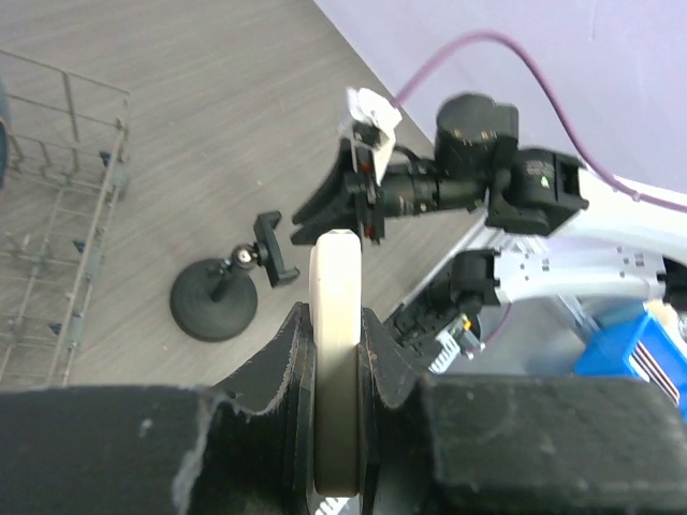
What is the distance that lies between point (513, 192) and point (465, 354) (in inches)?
15.36

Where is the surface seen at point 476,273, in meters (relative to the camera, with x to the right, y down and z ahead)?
(0.185, 0.019, 0.591)

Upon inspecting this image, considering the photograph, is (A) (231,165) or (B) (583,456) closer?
(B) (583,456)

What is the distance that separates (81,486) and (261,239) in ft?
1.304

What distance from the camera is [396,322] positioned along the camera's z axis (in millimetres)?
665

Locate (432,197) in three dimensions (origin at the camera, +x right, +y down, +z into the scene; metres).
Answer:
(0.086, -0.061, 0.413)

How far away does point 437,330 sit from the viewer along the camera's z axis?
69.0 centimetres

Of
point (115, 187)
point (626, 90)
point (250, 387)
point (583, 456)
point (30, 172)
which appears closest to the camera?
point (583, 456)

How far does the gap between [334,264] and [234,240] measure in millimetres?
519

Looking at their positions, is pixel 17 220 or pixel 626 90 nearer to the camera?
pixel 17 220

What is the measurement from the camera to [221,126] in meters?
0.653

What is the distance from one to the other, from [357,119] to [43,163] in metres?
0.428

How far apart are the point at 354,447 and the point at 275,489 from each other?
0.046 meters

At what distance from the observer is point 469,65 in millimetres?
759

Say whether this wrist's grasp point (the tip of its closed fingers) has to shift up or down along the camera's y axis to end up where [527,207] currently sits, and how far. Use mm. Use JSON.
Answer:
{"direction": "up", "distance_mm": 67}

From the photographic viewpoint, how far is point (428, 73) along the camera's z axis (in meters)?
0.812

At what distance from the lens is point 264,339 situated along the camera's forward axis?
1.881ft

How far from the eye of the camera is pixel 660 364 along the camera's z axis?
80.8 centimetres

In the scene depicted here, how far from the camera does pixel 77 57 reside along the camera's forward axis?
0.587 meters

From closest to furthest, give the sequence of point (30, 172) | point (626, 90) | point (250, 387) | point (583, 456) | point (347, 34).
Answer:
point (583, 456), point (250, 387), point (30, 172), point (626, 90), point (347, 34)

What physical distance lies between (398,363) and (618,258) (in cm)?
53.9

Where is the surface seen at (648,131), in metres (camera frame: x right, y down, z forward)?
(0.473, -0.200, 0.647)

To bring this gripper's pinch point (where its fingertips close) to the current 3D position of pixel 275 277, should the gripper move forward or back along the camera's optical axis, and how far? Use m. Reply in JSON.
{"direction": "forward", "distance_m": 0.261}

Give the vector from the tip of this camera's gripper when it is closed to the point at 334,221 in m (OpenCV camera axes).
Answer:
(-0.007, -0.057, 0.277)

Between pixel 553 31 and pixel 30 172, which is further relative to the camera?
pixel 553 31

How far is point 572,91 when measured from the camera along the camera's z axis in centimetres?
68.1

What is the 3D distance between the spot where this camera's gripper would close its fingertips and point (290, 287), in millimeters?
473
